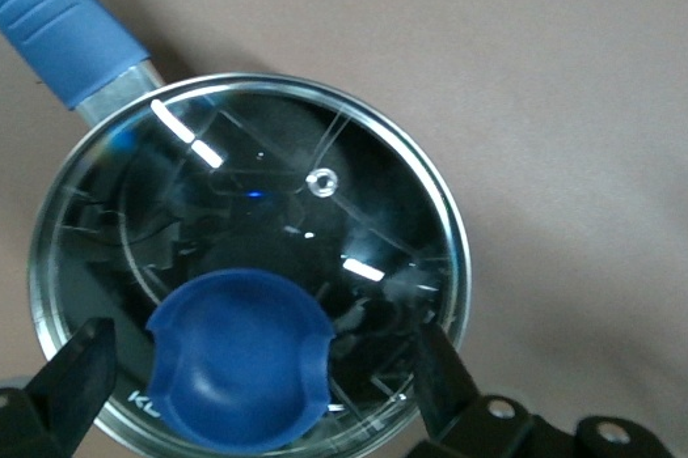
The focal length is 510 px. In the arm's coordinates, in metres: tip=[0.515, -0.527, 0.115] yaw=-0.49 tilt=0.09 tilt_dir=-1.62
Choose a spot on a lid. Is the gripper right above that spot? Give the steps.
Lid: at (277, 174)
Spot straight below the gripper: (265, 351)
Offset right in the image: about 0.005 m
Offset up in the image: about 0.048 m
Image right, in the arm's axes = (cos(yaw), sin(yaw)) = (cos(-0.49), sin(-0.49)) = (0.882, -0.471)
Image up, in the arm's axes = (-sin(yaw), cos(yaw)) = (0.471, 0.882)
Move = offset right * image right + offset up * image up = 0.005 * (0.882, -0.471) + 0.048 * (0.471, 0.882) = (0.027, 0.040) m
Goal = tip + move = (0.515, -0.527) + (0.027, 0.040) = (0.542, -0.487) m
Length of the move = sqrt(0.027^2 + 0.040^2) = 0.048 m
Lined up (within 0.02 m)? 0.048 >= 0.02, so no
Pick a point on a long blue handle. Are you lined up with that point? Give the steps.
Long blue handle: at (55, 24)
Spot straight below the gripper: (265, 351)
Offset right in the image: about -0.070 m
Offset up in the image: about 0.108 m
Image right, in the arm's axes = (cos(yaw), sin(yaw)) = (cos(-0.49), sin(-0.49)) = (0.882, -0.471)
Image up, in the arm's axes = (-sin(yaw), cos(yaw)) = (0.471, 0.882)
Move = offset right * image right + offset up * image up = -0.070 * (0.882, -0.471) + 0.108 * (0.471, 0.882) = (-0.011, 0.128) m
Goal = tip + move = (0.515, -0.527) + (-0.011, 0.128) = (0.504, -0.399) m
Length of the move = sqrt((-0.011)^2 + 0.128^2) = 0.128 m
Lined up (within 0.02 m)? 0.128 >= 0.02, so no
